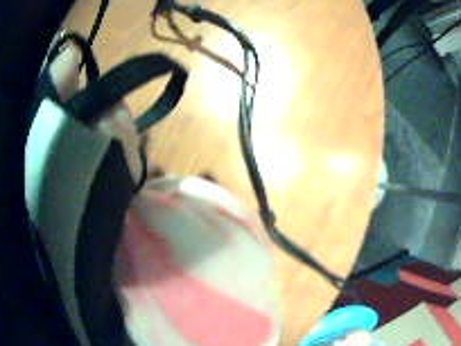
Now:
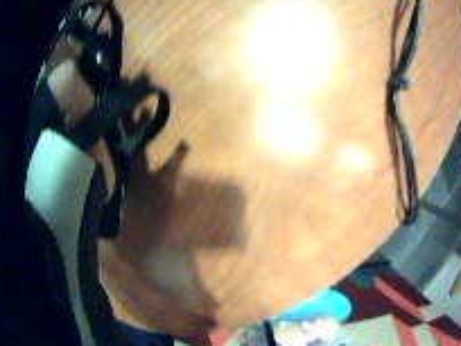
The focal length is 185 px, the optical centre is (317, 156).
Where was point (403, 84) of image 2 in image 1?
[270, 215]
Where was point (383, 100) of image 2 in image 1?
[260, 230]
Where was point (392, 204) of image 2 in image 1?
[318, 289]
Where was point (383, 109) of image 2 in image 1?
[264, 237]
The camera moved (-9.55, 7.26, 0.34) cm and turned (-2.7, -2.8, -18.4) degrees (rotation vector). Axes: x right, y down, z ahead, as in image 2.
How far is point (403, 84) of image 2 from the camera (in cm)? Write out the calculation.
In image 1: (270, 215)
Lens distortion: too large to triangulate
Depth by eye ≈ 11.5 cm
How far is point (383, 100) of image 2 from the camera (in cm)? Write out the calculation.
In image 1: (260, 230)
Lens distortion: too large to triangulate
Depth by eye ≈ 12.3 cm
